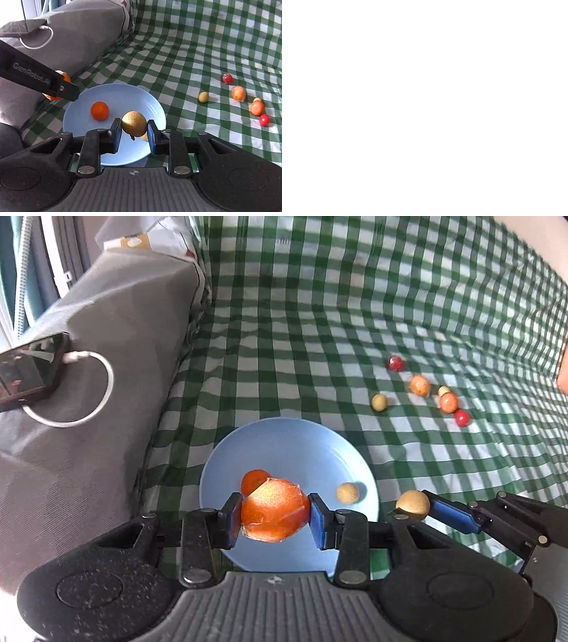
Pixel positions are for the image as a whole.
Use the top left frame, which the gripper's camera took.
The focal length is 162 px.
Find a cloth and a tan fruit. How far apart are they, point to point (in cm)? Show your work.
Cloth: at (201, 26), depth ≈ 56.4 cm
Tan fruit: at (134, 123), depth ≈ 12.5 cm
Difference in the image plane ≈ 36.4 cm
Depth difference = 56.4 - 12.5 = 43.9 cm
Distance = sqrt(difference in the image plane^2 + depth difference^2) = sqrt(36.4^2 + 43.9^2) = 57.0 cm
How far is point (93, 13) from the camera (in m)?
0.436
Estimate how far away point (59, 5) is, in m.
0.775
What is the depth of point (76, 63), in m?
0.413
